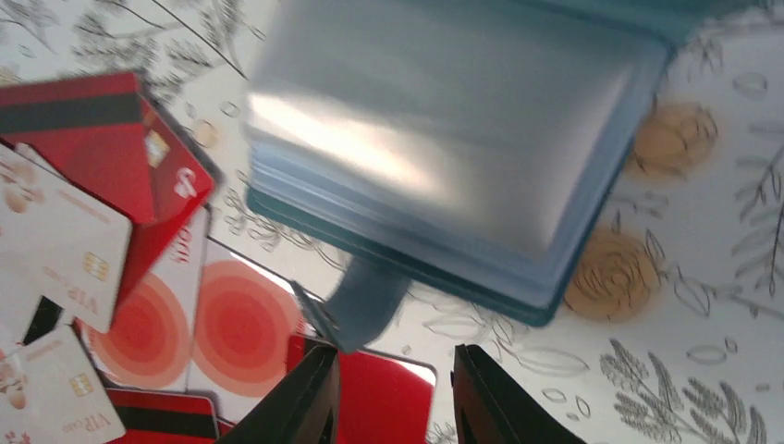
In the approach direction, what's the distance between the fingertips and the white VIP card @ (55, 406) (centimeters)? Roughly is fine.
Estimated 5 centimeters.
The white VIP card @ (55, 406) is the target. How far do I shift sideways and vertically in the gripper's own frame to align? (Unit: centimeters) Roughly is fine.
Go 16 centimeters to the left and 8 centimeters down.
